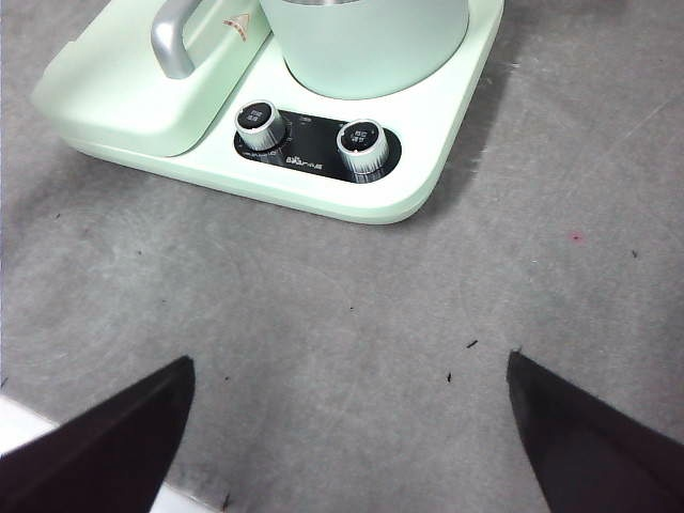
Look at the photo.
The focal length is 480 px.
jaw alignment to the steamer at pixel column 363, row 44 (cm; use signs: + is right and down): (+1, -9)
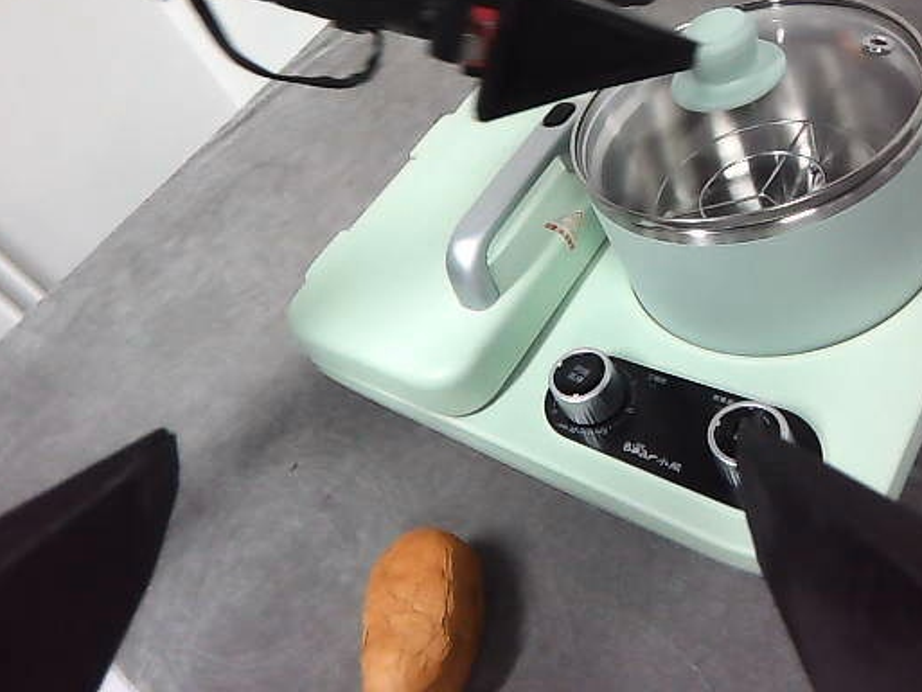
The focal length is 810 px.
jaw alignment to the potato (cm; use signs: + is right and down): (-2, +22)
